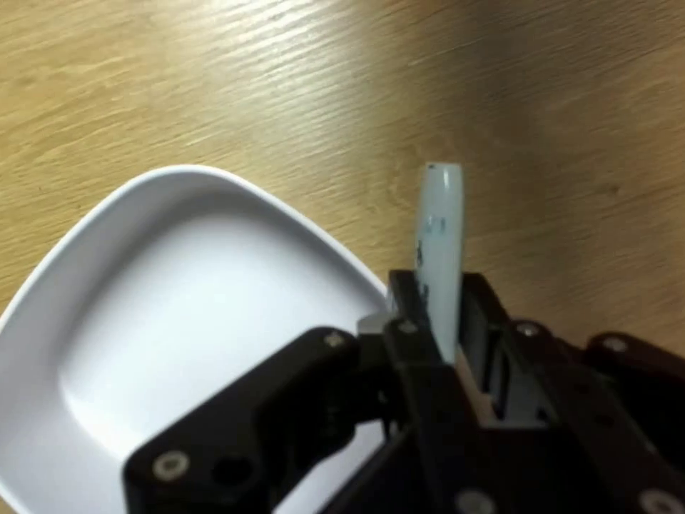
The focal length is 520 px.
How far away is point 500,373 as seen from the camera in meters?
0.133

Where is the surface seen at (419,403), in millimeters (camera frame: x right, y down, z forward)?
(14, 26, 92)

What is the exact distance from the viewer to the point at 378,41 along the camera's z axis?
0.279 metres

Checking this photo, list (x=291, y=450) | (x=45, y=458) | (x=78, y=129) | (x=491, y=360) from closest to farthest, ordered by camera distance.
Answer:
(x=291, y=450), (x=491, y=360), (x=45, y=458), (x=78, y=129)

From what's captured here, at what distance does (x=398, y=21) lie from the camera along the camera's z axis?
0.279 meters

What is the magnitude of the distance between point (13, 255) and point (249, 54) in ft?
0.555

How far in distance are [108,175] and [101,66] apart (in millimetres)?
57

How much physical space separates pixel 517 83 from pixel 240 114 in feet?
0.492

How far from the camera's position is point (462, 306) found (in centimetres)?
16.4

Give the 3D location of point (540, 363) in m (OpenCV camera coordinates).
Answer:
(0.041, 0.022, 0.110)

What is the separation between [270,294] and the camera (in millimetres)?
289

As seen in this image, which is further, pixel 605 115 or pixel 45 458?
pixel 605 115

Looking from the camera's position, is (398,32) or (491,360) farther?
(398,32)

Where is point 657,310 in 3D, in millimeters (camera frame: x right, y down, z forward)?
(177, 30, 299)

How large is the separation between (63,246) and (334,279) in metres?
0.132

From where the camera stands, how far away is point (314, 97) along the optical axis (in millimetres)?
281

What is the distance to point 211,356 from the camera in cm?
29.2

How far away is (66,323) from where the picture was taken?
0.274 meters

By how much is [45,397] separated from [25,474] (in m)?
0.046

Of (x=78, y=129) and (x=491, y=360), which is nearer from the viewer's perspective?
(x=491, y=360)

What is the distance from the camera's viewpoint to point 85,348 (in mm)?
286

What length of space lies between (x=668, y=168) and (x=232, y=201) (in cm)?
23.8

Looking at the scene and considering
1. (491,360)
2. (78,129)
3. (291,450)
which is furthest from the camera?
(78,129)
